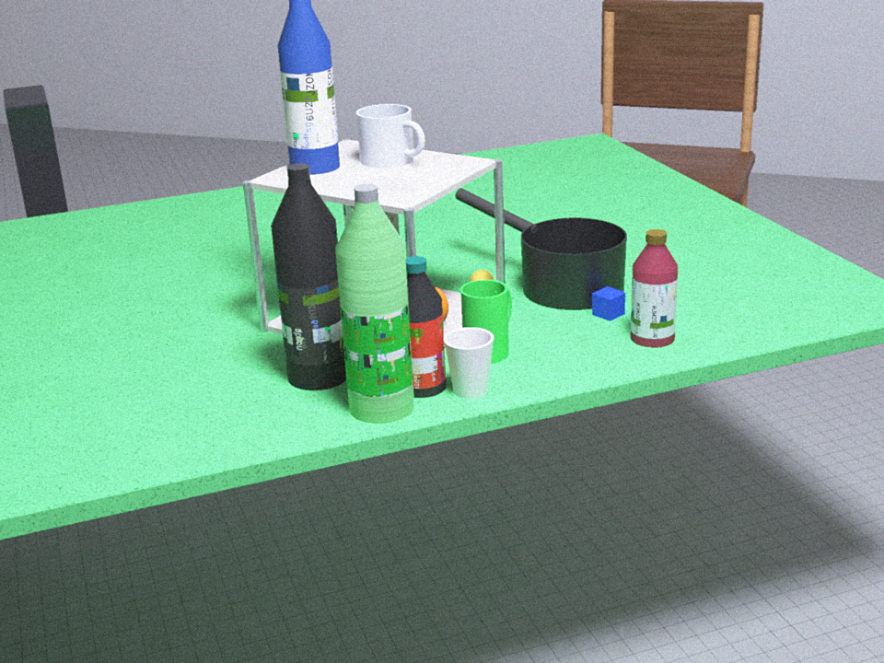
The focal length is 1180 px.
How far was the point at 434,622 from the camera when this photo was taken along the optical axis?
2.174 m

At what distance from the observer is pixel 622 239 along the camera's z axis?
1915 mm

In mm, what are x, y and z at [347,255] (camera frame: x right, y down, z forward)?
(-117, -94, 1470)

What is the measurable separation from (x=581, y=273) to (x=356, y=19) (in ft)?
10.666

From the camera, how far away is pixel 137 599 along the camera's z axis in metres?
2.277

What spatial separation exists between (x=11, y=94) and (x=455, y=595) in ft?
5.114

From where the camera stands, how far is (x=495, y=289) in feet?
5.635

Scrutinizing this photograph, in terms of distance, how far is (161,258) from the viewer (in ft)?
7.049

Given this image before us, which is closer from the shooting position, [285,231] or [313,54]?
[285,231]

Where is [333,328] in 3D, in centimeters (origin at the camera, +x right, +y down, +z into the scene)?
(-14.9, -0.4, 162.6)

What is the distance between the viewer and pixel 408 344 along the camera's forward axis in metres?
1.544

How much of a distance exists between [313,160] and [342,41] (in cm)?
327.1

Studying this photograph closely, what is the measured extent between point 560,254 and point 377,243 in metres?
0.446

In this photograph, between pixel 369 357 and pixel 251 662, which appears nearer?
pixel 369 357

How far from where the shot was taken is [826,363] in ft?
9.989

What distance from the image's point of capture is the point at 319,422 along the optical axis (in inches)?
61.81

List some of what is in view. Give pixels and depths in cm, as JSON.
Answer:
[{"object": "bottle", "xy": [654, 293], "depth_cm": 169.2}, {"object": "cube", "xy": [609, 304], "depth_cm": 180.8}]

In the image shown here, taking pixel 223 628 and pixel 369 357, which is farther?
pixel 223 628
